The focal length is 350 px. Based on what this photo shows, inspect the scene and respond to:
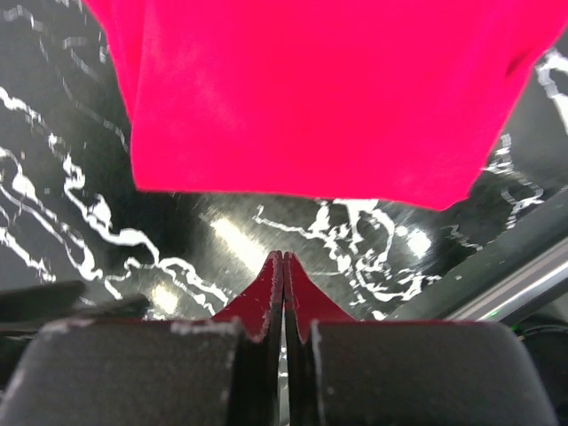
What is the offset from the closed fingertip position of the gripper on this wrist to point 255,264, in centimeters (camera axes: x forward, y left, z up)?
(10.6, 2.2, -1.6)

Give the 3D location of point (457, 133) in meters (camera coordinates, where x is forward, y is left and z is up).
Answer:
(0.191, -0.094, 0.046)

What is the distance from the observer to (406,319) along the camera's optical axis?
257 millimetres

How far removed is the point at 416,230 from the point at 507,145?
77 millimetres

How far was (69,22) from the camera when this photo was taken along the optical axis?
0.22 metres

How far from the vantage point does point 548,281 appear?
23.7cm

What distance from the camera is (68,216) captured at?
0.851 feet

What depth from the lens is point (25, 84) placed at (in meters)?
0.23

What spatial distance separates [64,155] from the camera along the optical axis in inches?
9.71

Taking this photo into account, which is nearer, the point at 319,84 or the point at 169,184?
the point at 319,84

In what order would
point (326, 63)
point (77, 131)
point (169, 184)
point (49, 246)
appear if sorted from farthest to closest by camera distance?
point (49, 246)
point (77, 131)
point (169, 184)
point (326, 63)

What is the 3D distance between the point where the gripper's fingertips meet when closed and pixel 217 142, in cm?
9.0

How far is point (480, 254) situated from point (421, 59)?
14.0 centimetres

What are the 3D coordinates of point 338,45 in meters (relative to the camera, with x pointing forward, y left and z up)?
(0.185, -0.027, 0.091)

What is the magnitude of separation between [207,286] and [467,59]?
223mm

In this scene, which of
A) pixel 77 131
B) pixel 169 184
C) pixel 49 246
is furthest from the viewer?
pixel 49 246

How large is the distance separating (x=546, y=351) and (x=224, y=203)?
0.23m

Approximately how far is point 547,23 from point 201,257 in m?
0.25

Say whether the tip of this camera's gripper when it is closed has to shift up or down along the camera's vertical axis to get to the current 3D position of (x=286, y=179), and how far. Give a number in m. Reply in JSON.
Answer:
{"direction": "up", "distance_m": 0.042}

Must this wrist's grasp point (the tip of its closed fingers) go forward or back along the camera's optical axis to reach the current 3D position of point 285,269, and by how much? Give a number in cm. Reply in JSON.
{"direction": "back", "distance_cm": 2.5}

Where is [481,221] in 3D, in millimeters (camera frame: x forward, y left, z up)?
(231, -130, -3)

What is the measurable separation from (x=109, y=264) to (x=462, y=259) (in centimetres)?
26.1

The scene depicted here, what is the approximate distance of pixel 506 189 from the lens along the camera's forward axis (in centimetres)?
22.4

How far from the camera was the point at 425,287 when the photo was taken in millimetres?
247

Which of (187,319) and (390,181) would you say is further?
(187,319)

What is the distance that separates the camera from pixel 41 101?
23.7 centimetres

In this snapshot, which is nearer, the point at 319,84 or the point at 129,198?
the point at 319,84
